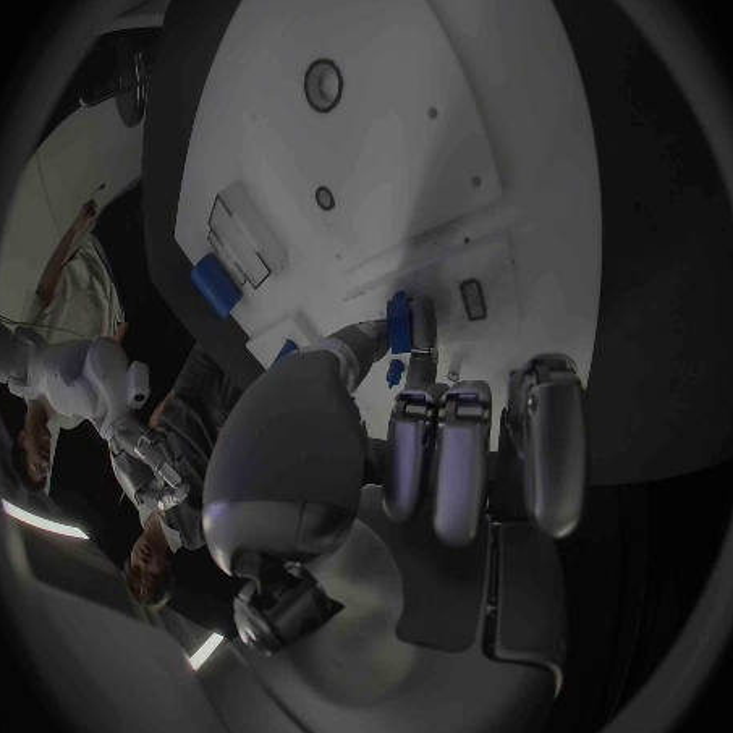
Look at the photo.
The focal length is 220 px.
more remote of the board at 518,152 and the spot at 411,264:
The spot at 411,264
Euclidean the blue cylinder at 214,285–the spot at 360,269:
17.8 centimetres
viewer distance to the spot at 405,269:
13.1 centimetres
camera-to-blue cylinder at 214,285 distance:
21.0 centimetres
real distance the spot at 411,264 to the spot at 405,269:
0.5 centimetres
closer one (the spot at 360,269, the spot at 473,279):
The spot at 473,279
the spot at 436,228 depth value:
10.9 centimetres
